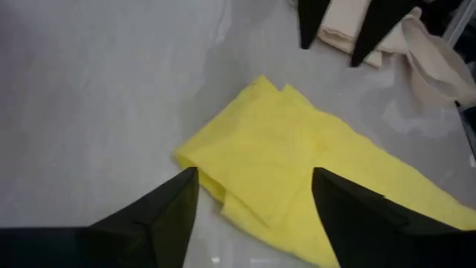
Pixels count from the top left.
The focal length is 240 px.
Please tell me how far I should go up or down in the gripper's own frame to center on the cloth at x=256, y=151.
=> 1.8 in down.
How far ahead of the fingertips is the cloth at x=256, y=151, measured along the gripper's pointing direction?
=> 5.4 in.
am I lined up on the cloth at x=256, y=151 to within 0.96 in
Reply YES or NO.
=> NO.
